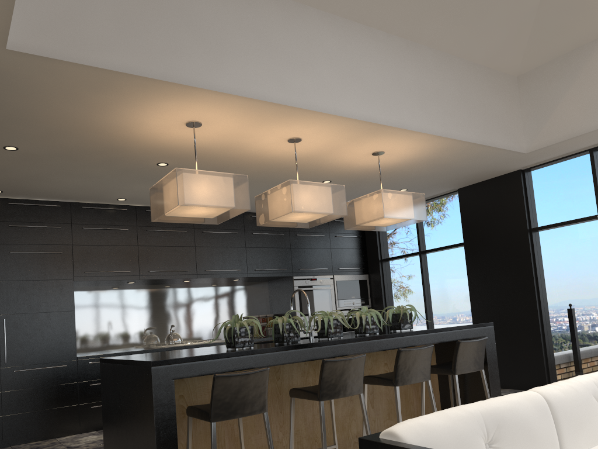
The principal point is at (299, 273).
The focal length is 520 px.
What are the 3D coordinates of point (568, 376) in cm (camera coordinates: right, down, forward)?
(292, 111, 559)

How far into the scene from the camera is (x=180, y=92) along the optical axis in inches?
130

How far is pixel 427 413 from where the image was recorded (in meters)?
4.84

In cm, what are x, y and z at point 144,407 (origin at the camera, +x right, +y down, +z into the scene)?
(-89, 77, 297)

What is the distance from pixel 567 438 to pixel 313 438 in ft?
6.86

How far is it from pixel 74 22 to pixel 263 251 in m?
4.34

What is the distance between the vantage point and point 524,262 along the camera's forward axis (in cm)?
588

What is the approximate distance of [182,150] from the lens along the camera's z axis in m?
4.37

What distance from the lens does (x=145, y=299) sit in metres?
6.71

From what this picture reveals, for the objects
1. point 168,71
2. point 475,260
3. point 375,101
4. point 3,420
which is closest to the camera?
point 168,71

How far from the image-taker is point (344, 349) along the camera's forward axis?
3642 mm

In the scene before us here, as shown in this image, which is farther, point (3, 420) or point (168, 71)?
point (3, 420)

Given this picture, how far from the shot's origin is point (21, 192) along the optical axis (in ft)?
17.0

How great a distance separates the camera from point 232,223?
6.78m

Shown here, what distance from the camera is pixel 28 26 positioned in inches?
108

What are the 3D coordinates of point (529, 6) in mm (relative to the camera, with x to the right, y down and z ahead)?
(1981, -2296, 4433)

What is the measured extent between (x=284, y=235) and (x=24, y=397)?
3.73m

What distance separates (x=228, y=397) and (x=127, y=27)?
2.25 m

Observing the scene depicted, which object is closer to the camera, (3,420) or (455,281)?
(3,420)

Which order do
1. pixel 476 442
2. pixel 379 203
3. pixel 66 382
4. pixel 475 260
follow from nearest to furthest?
1. pixel 476 442
2. pixel 379 203
3. pixel 66 382
4. pixel 475 260

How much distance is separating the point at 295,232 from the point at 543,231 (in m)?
3.20

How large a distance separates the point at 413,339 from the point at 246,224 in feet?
11.4
